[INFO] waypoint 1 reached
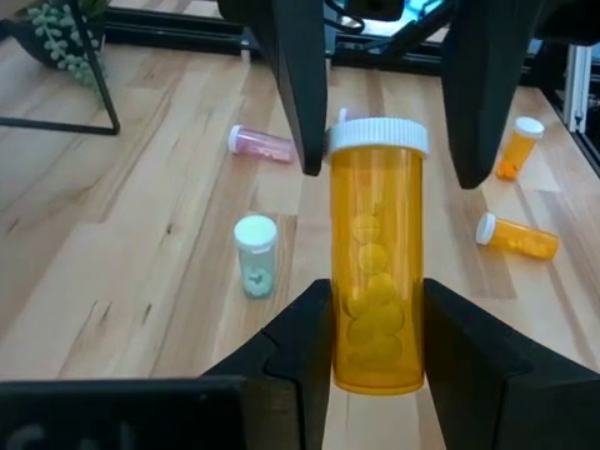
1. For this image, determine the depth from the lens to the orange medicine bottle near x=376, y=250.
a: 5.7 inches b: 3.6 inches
b
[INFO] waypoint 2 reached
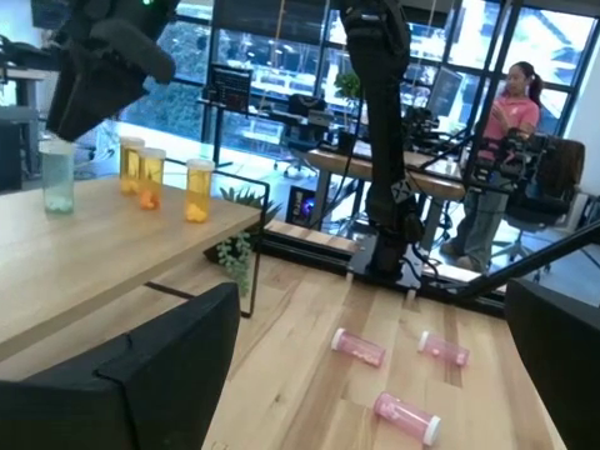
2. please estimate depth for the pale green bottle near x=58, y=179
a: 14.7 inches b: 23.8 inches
a
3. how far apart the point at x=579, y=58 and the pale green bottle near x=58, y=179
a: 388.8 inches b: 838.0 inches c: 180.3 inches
c
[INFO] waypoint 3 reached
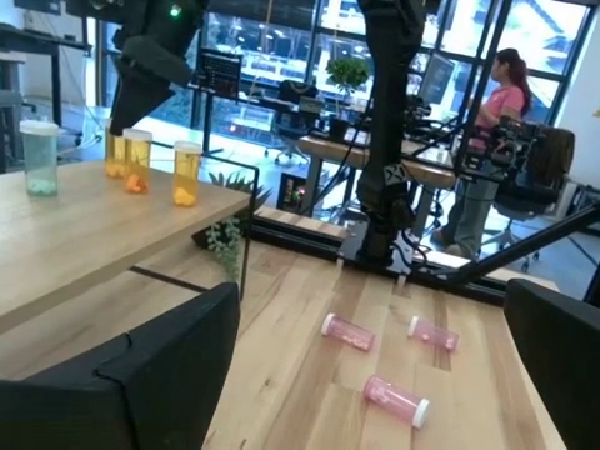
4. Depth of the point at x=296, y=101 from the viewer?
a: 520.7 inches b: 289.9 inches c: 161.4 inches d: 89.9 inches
c
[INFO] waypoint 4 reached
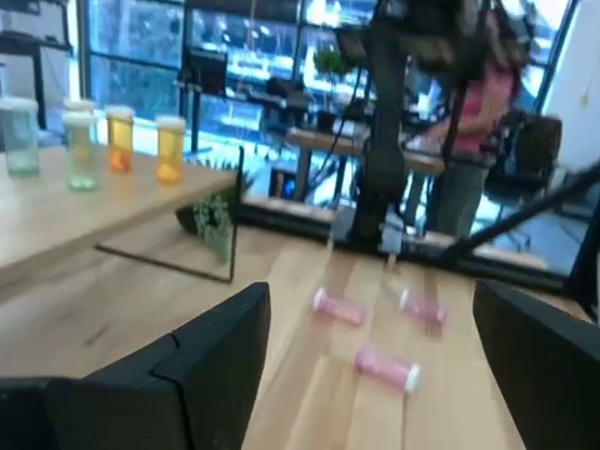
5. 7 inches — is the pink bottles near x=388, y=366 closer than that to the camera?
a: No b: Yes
a
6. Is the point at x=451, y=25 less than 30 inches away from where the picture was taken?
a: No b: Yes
b
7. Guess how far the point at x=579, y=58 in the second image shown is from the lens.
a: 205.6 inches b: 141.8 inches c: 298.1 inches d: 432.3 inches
b
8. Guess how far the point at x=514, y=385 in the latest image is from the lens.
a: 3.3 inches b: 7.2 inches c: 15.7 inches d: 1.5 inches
a
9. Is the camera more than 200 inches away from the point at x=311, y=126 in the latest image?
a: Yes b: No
b
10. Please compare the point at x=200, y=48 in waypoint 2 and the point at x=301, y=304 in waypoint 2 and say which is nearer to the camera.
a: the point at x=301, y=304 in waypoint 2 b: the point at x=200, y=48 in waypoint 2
a
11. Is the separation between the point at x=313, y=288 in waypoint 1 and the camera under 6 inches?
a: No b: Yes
b
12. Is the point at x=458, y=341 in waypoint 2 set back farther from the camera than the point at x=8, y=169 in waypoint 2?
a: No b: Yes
a
